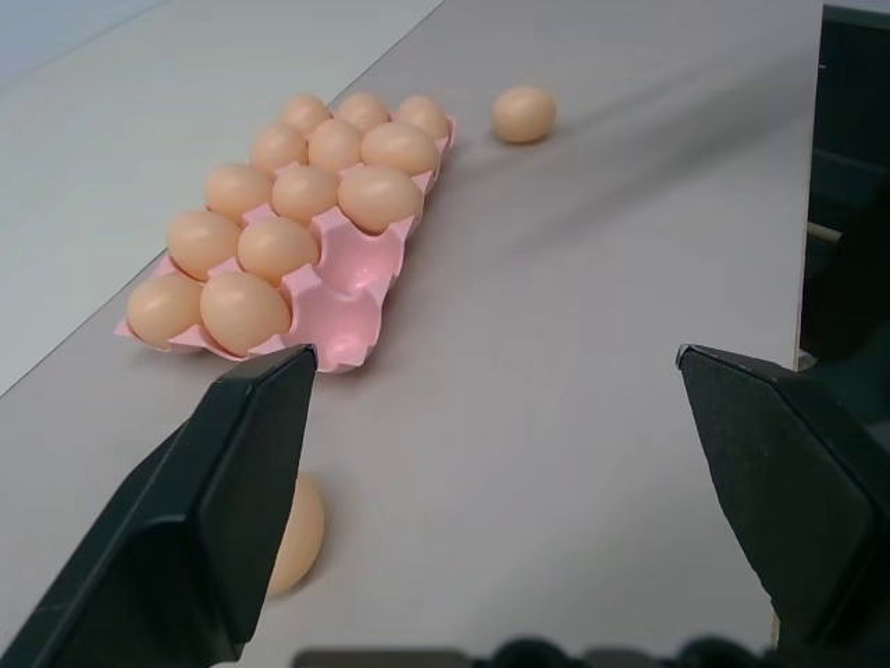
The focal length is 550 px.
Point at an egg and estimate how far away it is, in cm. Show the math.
Position in the image: (524, 114)
Edge pixels: (491, 115), (555, 115)
Apparent size = 555 - 491 = 64 px
Actual size: about 4.5 cm
Depth = focal length * actual size / apparent size = 550 * 4.5 / 64 = 38.7 cm
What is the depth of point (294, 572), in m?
0.200
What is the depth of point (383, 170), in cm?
31.3
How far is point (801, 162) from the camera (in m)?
0.356
